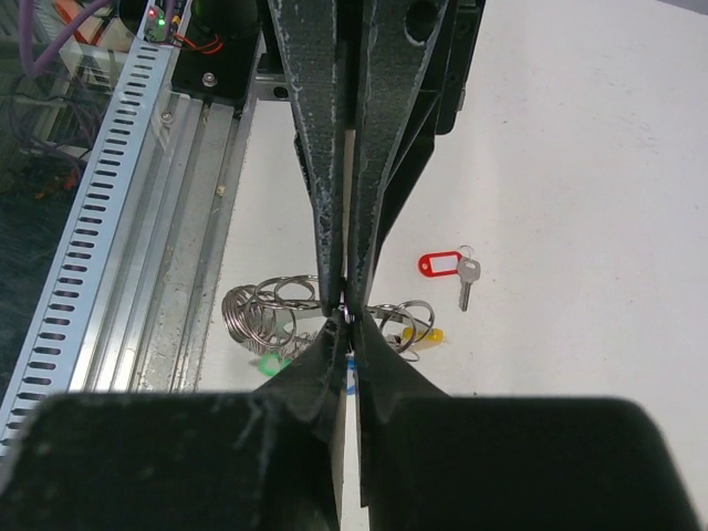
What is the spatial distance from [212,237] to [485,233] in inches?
10.24

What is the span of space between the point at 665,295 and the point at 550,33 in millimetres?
359

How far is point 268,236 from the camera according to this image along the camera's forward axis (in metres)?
0.382

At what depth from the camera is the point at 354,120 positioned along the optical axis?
0.382 feet

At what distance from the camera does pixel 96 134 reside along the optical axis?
38.2cm

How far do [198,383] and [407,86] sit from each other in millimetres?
294

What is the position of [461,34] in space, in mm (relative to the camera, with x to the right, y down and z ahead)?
(33, -72, 131)

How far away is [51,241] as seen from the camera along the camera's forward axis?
13.51 inches

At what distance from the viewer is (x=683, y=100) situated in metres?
0.570

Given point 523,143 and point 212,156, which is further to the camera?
point 523,143

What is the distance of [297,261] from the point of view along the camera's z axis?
38.0 cm

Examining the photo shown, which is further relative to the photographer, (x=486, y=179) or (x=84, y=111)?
(x=486, y=179)

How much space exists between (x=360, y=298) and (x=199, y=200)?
298 mm

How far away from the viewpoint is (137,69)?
411 millimetres

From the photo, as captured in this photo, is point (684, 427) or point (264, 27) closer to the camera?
point (264, 27)

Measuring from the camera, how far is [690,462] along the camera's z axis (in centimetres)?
39.9

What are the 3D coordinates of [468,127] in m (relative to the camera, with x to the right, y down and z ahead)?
(0.124, -0.155, 0.473)

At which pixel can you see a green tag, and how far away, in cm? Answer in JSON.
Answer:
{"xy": [268, 363], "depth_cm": 34.3}
